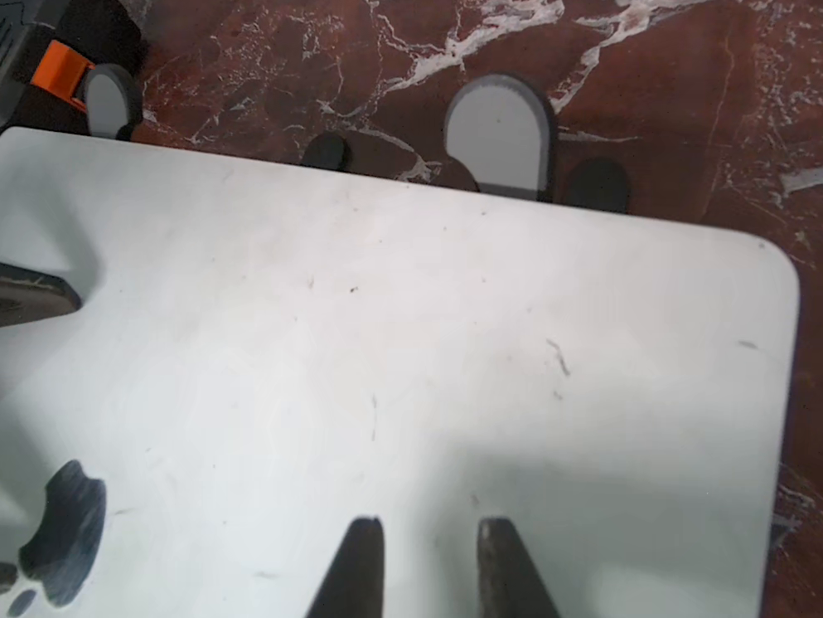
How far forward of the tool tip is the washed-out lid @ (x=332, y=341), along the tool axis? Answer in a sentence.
In the pointing direction, the distance still to close between the jaws and the washed-out lid @ (x=332, y=341) is 4.6 centimeters.

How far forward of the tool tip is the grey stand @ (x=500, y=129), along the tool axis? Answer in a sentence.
In the pointing direction, the distance still to close between the jaws and the grey stand @ (x=500, y=129) is 7.5 centimeters.

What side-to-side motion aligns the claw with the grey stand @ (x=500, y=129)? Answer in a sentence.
Seen from the wrist camera, the grey stand @ (x=500, y=129) is offset from the fingertips by 1.7 centimeters right.

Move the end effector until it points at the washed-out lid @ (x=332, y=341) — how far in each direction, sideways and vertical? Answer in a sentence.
For the TCP to aim directly at the washed-out lid @ (x=332, y=341), the required in-plane correction is 2.4 centimeters left and 0.5 centimeters up.

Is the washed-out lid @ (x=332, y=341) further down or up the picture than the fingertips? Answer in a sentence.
In the picture, the washed-out lid @ (x=332, y=341) appears further up.

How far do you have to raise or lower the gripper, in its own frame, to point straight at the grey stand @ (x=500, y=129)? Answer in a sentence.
In tool coordinates, the vertical delta from the gripper's pointing axis to the grey stand @ (x=500, y=129) is 4.5 centimeters up.

